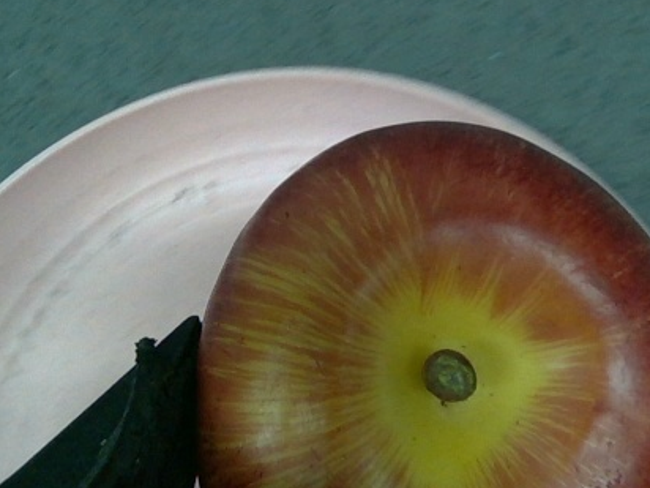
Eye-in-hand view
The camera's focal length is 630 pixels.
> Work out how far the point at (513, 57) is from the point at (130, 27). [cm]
14.5 centimeters
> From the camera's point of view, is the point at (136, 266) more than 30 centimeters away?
No
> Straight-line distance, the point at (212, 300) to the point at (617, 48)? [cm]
21.9 centimeters
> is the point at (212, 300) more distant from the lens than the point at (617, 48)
No
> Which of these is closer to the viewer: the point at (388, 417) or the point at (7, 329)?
The point at (388, 417)
